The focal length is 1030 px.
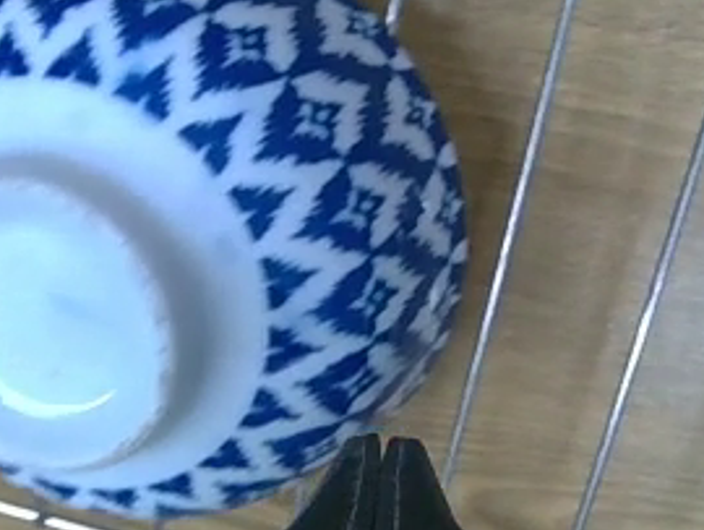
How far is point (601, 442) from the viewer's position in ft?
0.72

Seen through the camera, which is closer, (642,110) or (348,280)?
(348,280)

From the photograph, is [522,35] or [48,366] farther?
[522,35]

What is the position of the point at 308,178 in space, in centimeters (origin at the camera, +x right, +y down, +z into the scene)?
(-0.6, -1.3, 15.9)

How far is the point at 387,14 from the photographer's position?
213mm

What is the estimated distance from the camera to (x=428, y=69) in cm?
21.4

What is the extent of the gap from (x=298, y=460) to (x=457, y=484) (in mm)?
75

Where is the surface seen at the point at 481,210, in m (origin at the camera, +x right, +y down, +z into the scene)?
(0.028, -0.012, 0.221)

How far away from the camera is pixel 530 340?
22.7cm

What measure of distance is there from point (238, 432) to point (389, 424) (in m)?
0.08

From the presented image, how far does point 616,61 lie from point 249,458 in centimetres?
10.7

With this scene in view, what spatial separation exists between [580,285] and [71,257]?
0.11 m

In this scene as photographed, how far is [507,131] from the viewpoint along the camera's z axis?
0.703ft

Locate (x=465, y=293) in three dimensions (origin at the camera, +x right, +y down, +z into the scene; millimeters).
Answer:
(25, 7, 227)

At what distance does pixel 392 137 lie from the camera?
0.17m

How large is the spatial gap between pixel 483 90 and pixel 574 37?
0.02 m

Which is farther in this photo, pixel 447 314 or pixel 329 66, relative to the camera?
pixel 447 314

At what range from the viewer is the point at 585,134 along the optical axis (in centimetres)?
21.1

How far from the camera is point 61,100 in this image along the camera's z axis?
0.510 feet

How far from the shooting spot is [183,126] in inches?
6.09
